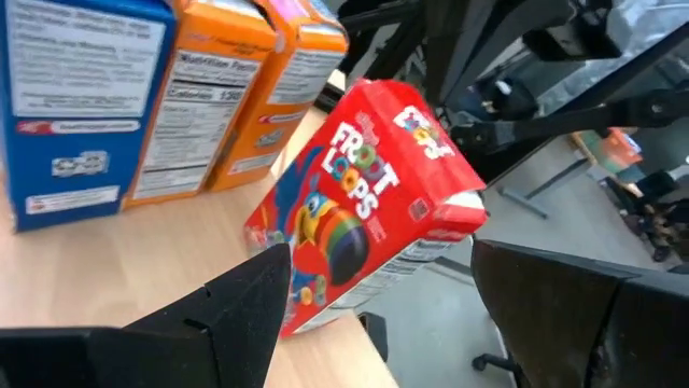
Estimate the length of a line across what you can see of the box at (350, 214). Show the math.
Real span ≈ 7.9 cm
Edges: (304, 149), (397, 280)
Apparent span = √((397 − 304)² + (280 − 149)²) = 161 px
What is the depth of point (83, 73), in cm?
11.2
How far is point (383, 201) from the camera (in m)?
0.144
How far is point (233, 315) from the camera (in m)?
0.068
